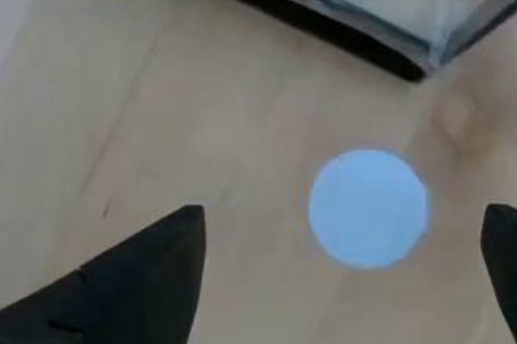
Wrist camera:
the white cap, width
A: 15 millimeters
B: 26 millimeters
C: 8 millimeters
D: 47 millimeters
B
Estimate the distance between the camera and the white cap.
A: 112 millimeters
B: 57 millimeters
A
